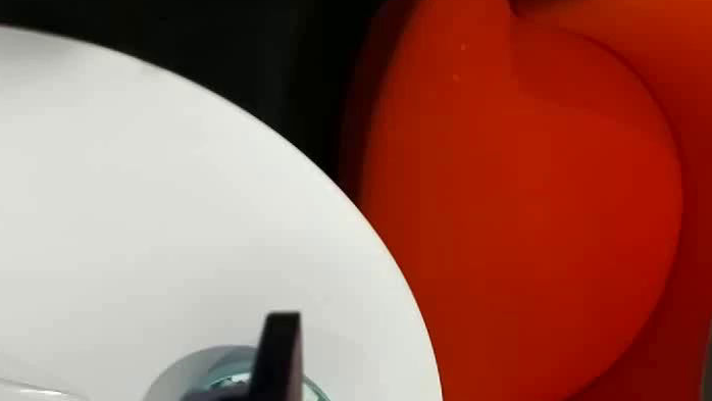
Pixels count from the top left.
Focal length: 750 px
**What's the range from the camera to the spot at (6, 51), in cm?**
The depth is 59.8 centimeters.

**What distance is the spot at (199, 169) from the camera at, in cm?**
The depth is 66.0 centimeters.

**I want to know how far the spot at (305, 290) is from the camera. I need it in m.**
It's roughly 0.718 meters from the lens.

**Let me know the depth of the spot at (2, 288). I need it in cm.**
65.1 centimeters, roughly.

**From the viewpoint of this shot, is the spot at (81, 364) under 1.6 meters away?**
yep

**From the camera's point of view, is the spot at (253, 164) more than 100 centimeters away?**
nope

